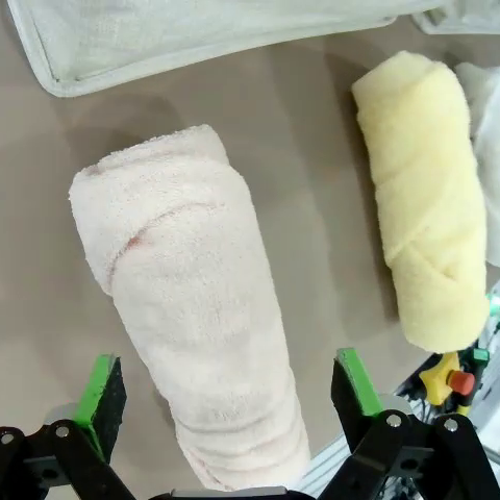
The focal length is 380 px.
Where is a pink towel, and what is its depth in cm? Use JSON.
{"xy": [186, 314], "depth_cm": 14.5}
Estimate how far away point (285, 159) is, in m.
0.23
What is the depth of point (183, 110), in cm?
20.0
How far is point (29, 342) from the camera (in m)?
0.18
